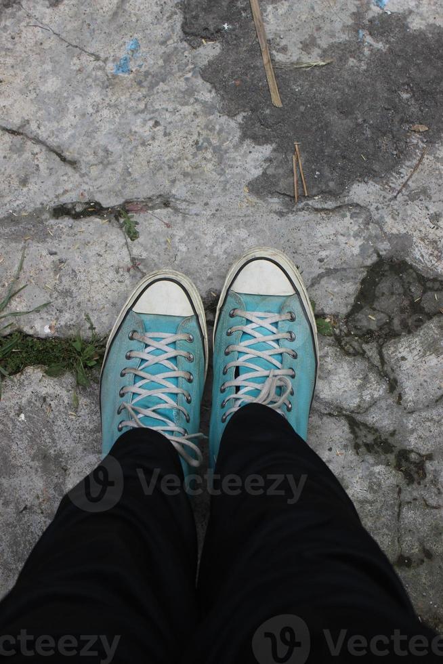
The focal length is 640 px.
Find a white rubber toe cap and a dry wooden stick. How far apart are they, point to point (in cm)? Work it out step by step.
White rubber toe cap: at (262, 279), depth ≈ 64.2 cm
Dry wooden stick: at (301, 168), depth ≈ 64.9 cm
Offset across the image ≈ 12.0 cm
Depth offset = 64.9 - 64.2 = 0.7 cm
Distance = √(offset across the image² + depth offset²) = √(12.0² + 0.7²) = 12.0 cm
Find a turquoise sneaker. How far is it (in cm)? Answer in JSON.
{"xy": [264, 343], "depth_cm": 64.4}
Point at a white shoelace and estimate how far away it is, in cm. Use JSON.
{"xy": [161, 391], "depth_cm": 62.0}
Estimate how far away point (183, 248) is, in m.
0.65
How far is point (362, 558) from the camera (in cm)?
42.8
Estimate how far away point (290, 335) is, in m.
0.64
